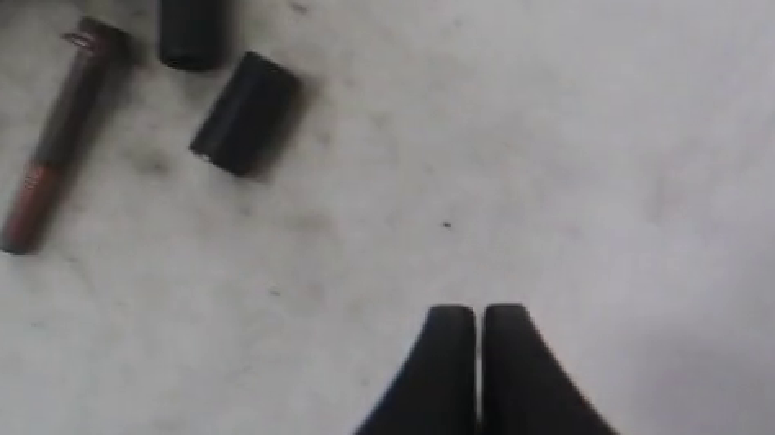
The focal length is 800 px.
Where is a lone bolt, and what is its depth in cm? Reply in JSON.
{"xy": [61, 134], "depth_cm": 24.3}
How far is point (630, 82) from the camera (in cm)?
22.5
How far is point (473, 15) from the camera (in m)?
0.238
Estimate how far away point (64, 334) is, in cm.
23.6
